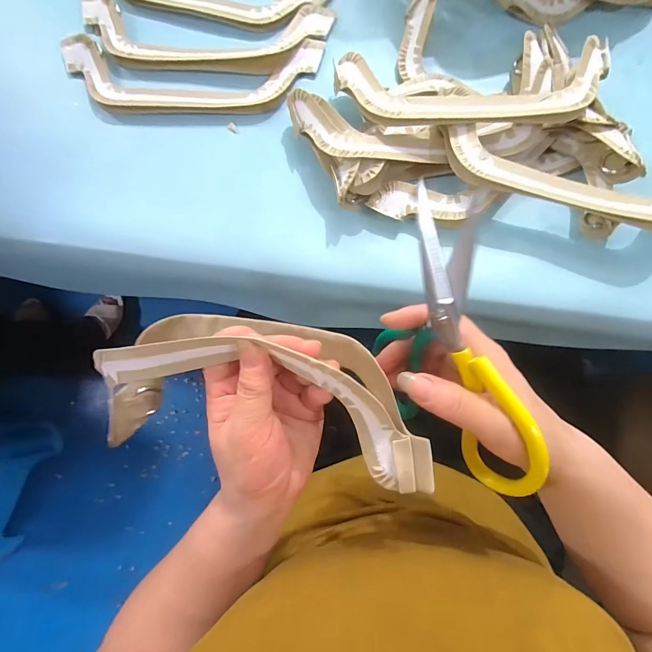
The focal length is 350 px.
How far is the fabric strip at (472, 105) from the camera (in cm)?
31.0
